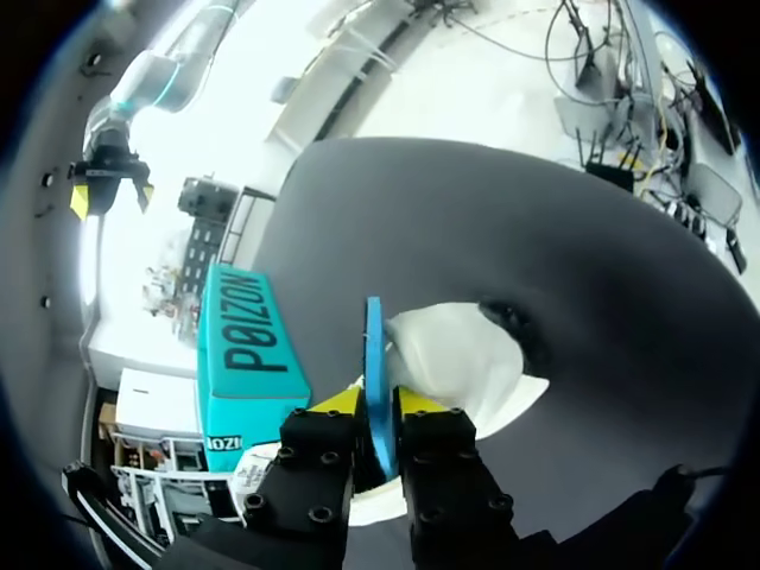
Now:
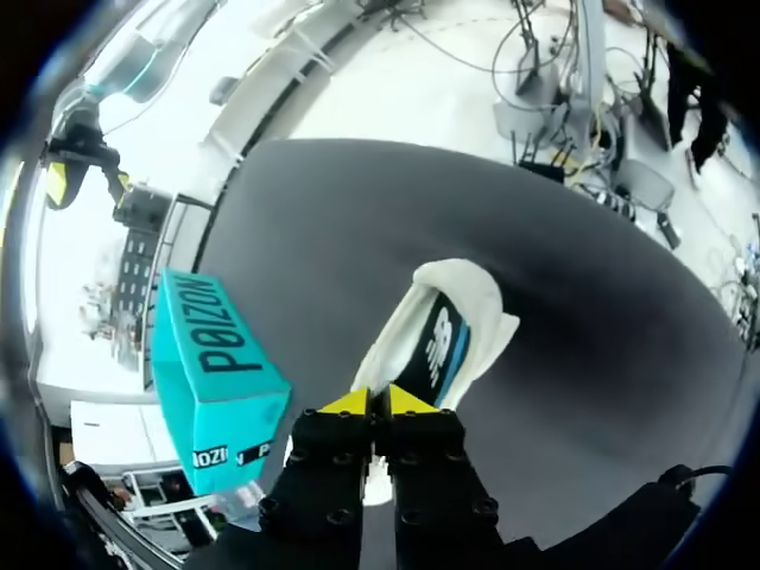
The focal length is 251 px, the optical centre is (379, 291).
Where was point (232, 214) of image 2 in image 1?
[284, 214]
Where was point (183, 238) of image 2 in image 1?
[251, 228]
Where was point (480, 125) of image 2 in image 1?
[544, 123]
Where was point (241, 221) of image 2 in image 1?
[289, 221]
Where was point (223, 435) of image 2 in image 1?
[238, 426]
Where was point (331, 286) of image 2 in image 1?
[357, 297]
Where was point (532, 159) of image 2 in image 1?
[600, 161]
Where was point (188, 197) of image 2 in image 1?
[255, 190]
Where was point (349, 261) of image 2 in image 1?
[376, 272]
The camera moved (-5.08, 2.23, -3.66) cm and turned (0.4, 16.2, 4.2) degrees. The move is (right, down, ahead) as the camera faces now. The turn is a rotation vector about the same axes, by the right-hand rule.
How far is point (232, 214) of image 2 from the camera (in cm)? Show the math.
Match in image 1: (284, 214)
Lens distortion: too large to triangulate
Estimated depth ≈ 57.0 cm
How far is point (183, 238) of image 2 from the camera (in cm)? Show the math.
Match in image 1: (251, 228)
Lens distortion: too large to triangulate
Estimated depth ≈ 217.4 cm
